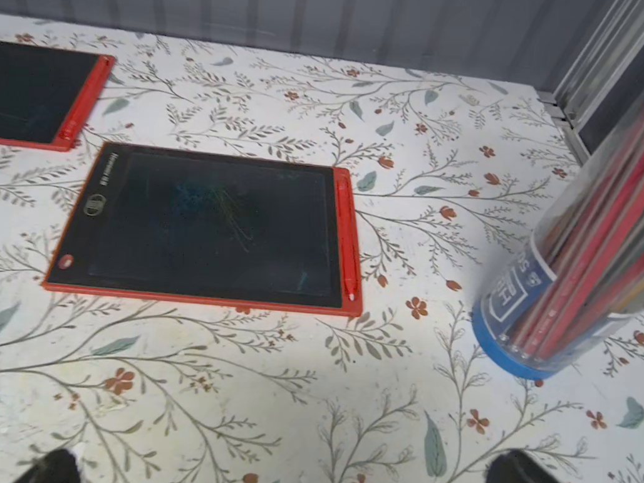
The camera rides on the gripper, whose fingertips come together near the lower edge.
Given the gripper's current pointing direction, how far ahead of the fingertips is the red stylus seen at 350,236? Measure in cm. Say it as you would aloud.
twenty-five centimetres
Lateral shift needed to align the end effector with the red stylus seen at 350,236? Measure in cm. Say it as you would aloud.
five centimetres to the right
